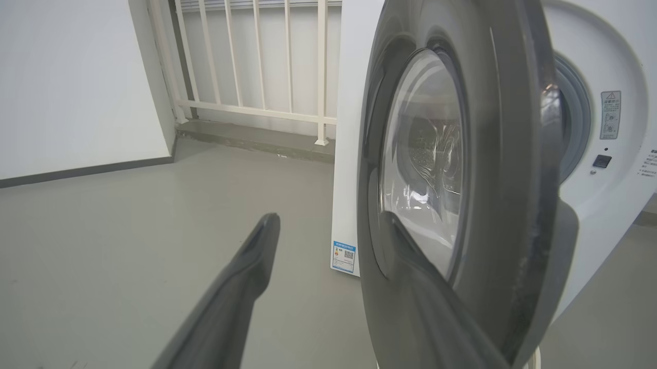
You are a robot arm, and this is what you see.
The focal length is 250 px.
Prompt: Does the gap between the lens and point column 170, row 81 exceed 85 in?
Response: No.

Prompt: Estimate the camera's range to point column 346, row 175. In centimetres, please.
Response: 60.2 cm.

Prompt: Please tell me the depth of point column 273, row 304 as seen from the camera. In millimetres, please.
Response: 696 mm.

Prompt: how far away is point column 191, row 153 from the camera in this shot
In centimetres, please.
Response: 166.7 cm.

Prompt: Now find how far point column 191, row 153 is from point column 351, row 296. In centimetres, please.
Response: 149.1 cm.

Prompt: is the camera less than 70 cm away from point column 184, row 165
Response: No.

